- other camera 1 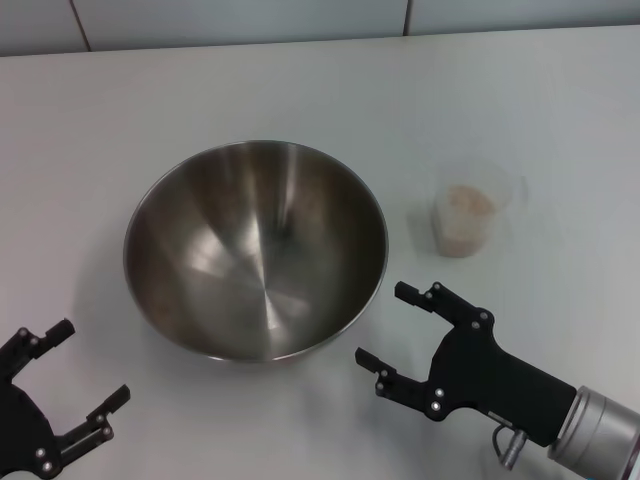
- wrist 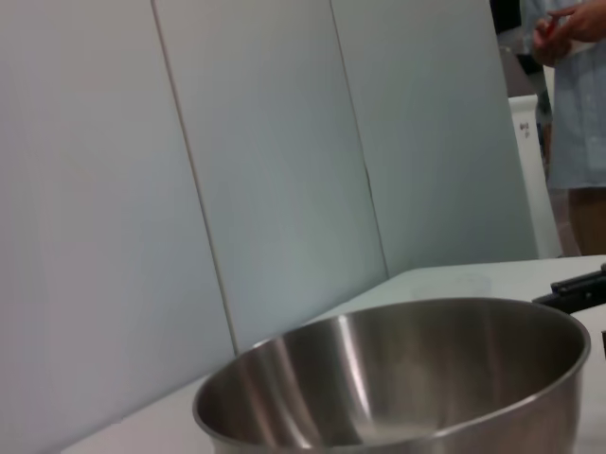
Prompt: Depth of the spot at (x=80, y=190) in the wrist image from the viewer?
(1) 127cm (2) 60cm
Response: 2

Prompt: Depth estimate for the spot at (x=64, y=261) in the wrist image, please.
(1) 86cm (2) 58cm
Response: 2

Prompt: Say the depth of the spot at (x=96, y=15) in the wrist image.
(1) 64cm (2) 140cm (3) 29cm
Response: 1

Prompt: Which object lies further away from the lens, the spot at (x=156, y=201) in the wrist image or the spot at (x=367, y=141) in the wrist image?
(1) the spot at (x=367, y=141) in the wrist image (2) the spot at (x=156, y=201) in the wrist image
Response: 1

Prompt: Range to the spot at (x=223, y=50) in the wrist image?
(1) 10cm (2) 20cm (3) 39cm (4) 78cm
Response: 4

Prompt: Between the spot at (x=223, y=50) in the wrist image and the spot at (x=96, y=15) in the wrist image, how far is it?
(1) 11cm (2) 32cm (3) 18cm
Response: 3

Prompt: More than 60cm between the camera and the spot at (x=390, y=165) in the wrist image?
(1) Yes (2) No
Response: 1

